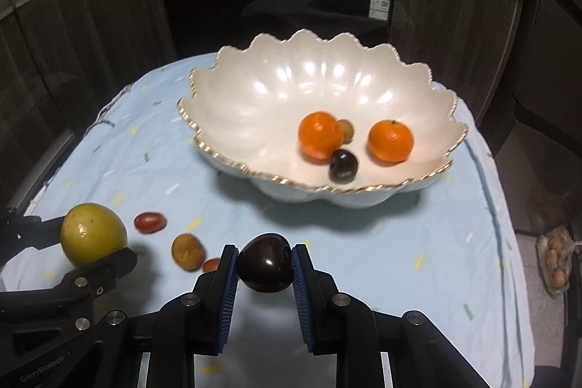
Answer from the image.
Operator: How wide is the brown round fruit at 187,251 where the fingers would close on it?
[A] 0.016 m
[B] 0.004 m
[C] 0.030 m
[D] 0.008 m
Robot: [C]
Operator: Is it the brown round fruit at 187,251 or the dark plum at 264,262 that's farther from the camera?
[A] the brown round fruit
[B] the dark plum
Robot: [A]
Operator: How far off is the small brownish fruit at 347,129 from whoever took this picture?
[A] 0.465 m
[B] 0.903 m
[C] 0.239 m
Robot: [C]
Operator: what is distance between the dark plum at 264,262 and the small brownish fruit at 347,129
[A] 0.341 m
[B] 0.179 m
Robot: [B]
